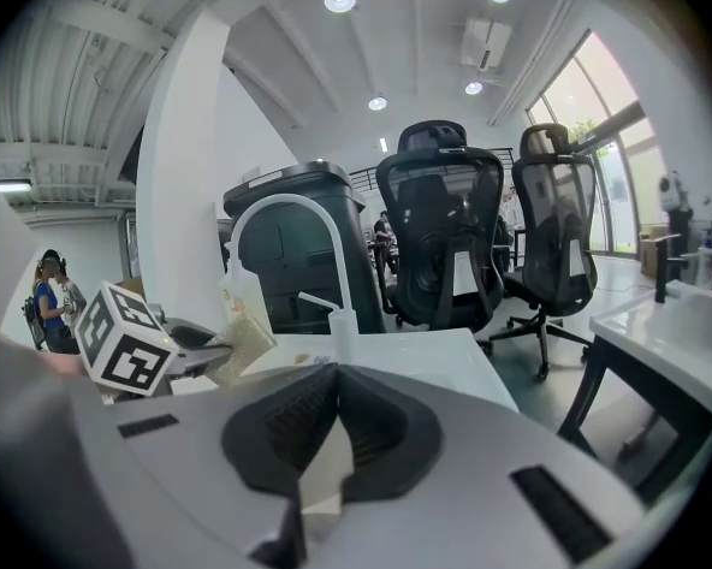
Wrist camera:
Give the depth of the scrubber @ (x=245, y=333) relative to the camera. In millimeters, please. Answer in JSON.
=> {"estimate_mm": 252}
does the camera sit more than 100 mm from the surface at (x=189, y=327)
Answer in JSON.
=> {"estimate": true}
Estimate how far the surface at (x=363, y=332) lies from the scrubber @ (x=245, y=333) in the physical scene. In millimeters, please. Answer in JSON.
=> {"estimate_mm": 474}
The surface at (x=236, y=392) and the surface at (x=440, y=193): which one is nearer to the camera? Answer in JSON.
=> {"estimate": "surface at (x=236, y=392)"}
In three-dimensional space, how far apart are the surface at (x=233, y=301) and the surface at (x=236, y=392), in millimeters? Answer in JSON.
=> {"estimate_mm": 403}
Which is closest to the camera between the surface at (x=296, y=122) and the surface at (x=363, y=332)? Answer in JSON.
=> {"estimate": "surface at (x=363, y=332)"}
